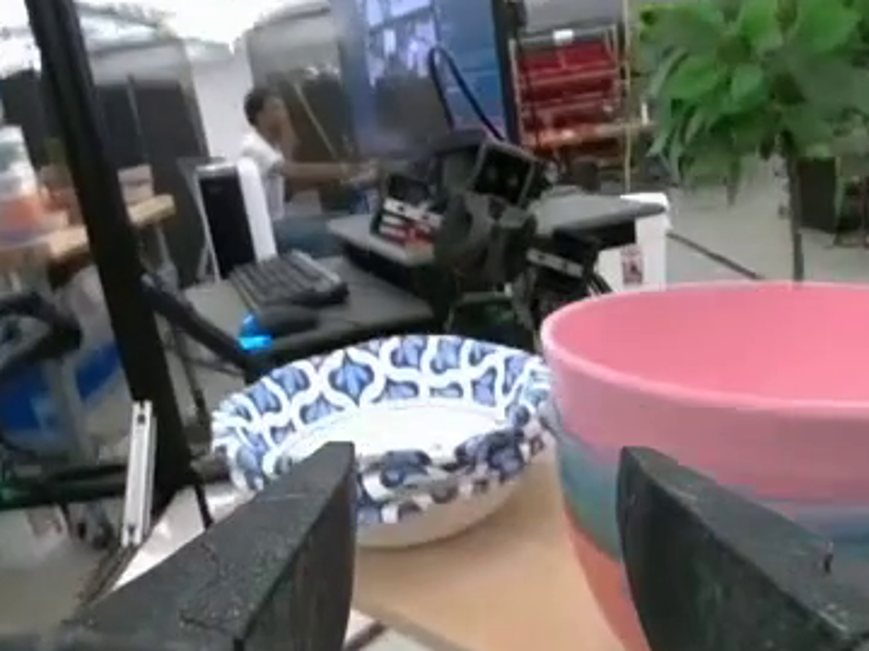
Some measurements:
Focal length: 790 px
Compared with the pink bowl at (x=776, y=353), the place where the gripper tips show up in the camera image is lower.
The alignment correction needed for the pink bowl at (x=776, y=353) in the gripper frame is 137 mm right and 59 mm down.
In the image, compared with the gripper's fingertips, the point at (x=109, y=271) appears higher.
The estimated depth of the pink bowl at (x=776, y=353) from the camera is 318 mm.
